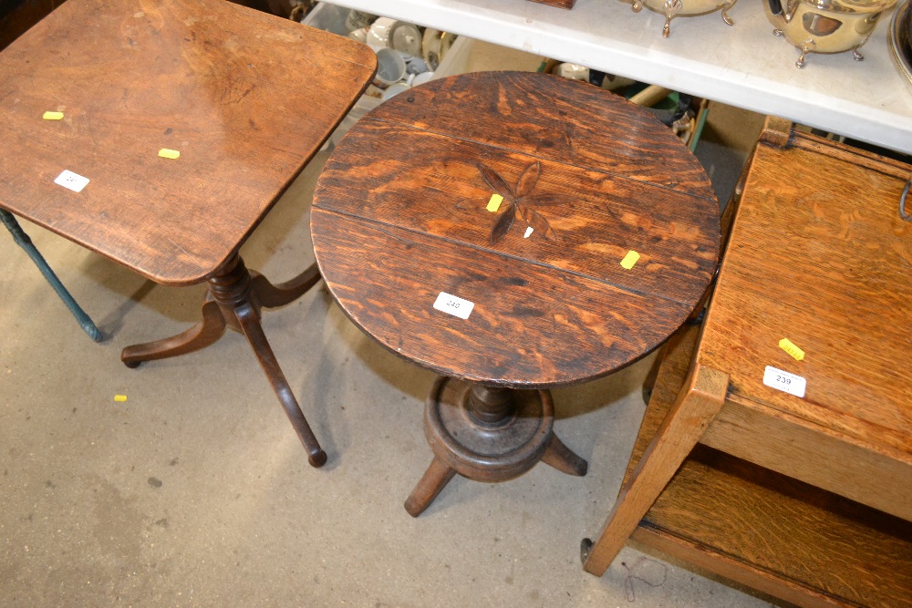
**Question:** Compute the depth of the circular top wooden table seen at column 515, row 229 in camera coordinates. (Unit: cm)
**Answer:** 119.8 cm

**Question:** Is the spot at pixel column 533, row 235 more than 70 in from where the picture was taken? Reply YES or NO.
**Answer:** NO

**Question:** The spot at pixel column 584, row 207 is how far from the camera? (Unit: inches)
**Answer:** 48.0 in

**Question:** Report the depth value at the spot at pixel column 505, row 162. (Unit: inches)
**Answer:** 49.9 in

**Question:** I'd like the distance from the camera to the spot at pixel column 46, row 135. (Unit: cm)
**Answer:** 129.3 cm

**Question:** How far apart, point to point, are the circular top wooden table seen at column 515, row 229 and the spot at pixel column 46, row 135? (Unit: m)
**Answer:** 0.690 m

